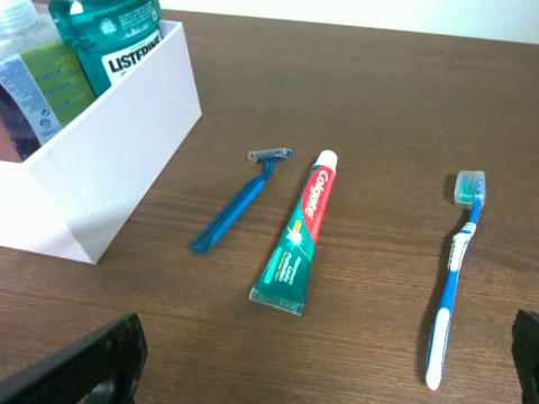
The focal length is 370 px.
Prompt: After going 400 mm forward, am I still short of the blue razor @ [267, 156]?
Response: nope

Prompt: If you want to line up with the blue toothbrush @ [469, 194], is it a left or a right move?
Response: right

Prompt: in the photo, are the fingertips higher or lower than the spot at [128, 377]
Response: higher

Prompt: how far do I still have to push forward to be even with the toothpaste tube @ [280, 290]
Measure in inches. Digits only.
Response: 4.7

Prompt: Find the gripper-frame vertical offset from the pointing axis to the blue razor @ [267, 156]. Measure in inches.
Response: down by 1.2

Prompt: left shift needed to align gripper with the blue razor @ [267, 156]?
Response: yep

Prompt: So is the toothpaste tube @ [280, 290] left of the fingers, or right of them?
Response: left

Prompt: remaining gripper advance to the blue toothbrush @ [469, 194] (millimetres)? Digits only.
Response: 206

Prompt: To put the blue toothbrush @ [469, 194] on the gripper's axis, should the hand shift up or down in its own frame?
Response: down

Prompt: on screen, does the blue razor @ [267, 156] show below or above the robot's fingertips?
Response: above

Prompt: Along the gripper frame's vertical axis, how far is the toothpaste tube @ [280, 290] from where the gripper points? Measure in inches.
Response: down by 3.2

